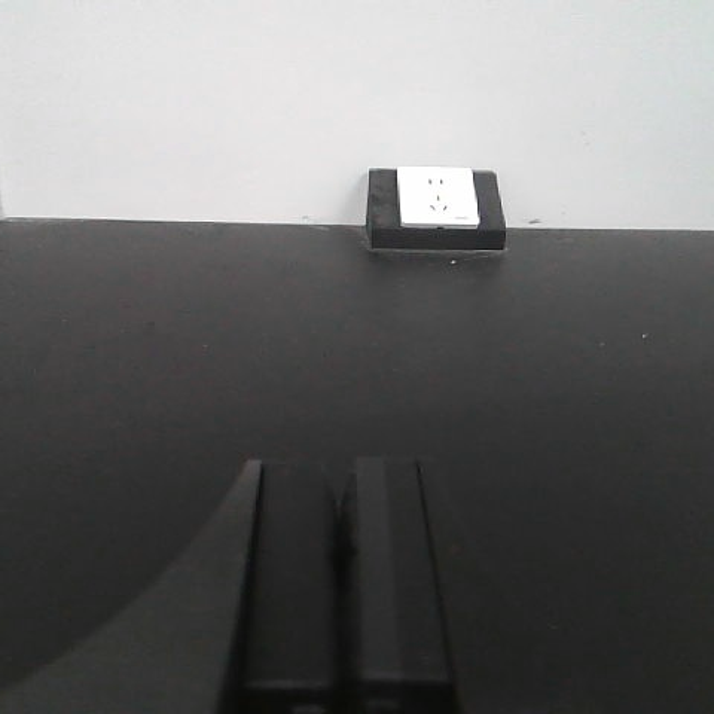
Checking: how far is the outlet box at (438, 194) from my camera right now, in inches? 31.7 inches
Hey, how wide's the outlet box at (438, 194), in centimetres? 8.4 centimetres
